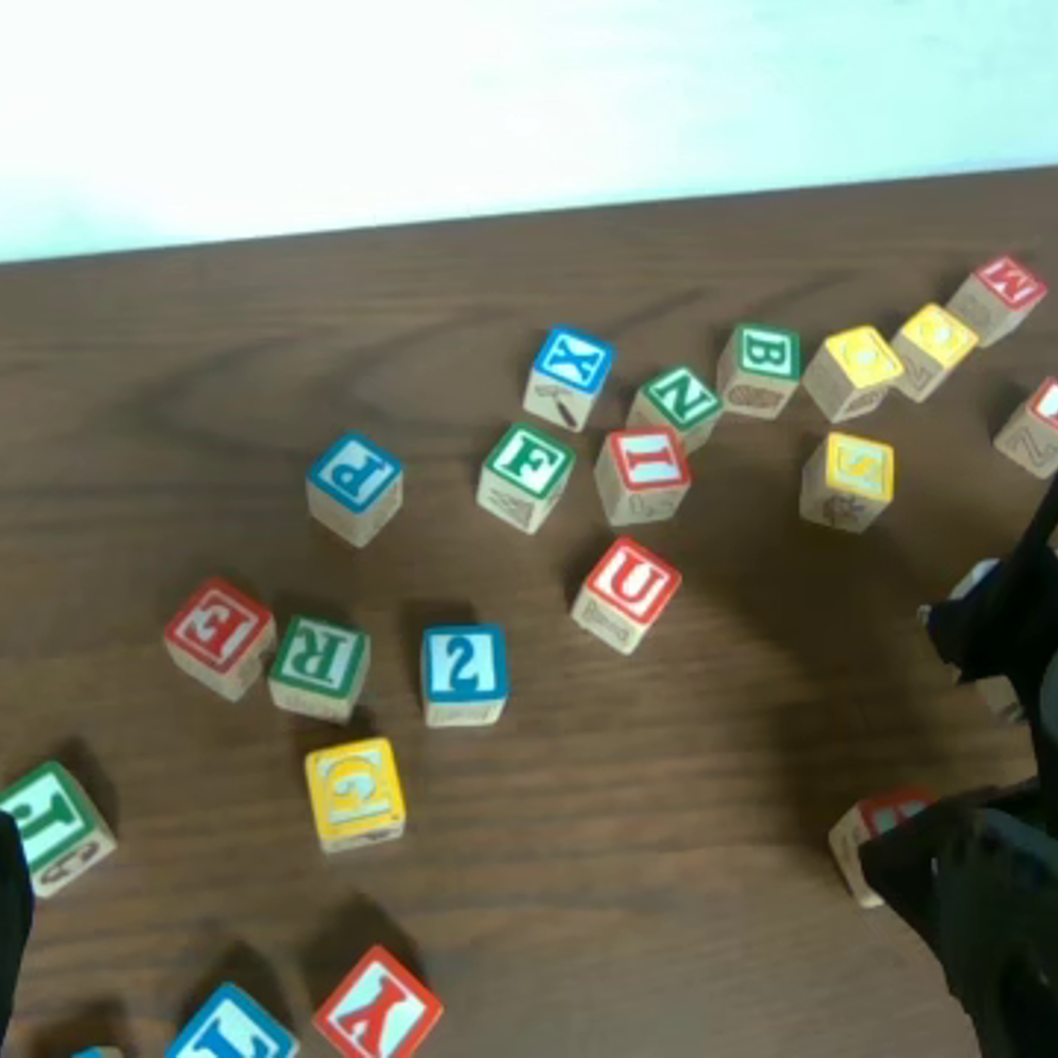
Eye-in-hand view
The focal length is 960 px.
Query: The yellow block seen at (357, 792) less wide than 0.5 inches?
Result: no
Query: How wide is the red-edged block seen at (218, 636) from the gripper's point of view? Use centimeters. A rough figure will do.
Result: 4 centimeters
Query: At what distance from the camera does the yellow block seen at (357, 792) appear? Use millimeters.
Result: It's roughly 329 millimeters from the lens.
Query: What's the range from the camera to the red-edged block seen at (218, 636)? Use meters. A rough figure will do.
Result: Roughly 0.35 meters.
